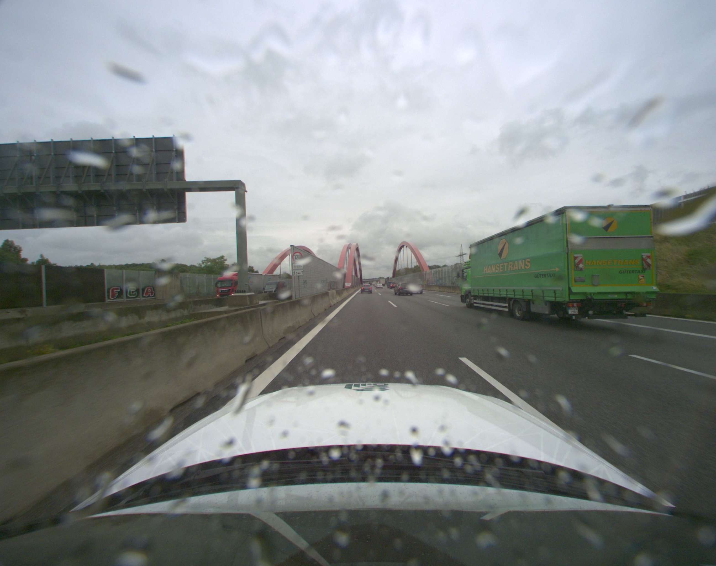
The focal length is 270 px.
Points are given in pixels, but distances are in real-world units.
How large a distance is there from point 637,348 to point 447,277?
134ft

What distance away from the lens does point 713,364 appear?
4.76 metres

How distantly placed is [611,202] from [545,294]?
10.4 feet

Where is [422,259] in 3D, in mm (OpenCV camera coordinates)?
(16076, -5917, 72049)

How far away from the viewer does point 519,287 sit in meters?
10.6

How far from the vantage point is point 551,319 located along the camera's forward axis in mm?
9550

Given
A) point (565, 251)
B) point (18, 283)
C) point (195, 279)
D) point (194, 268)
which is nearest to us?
point (565, 251)

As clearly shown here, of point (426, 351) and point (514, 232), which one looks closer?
point (426, 351)

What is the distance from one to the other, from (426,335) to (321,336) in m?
3.07

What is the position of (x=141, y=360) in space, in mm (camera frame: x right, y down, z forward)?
(-2500, 882, 3026)

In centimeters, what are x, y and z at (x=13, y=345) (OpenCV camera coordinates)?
(-796, 144, 610)

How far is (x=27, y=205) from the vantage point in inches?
616

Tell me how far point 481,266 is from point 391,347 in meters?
9.71

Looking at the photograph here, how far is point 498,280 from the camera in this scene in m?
12.2

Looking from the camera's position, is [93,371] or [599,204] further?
[599,204]

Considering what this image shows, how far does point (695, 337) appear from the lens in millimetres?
7021

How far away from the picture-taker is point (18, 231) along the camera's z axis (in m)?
15.7

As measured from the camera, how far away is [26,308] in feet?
66.2

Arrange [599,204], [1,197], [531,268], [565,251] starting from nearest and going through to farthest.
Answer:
[599,204] < [565,251] < [531,268] < [1,197]

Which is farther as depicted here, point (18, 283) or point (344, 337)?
point (18, 283)

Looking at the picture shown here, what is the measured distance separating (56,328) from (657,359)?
45.2ft

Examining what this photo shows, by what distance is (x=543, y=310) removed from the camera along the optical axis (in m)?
9.48

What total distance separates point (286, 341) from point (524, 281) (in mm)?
8920
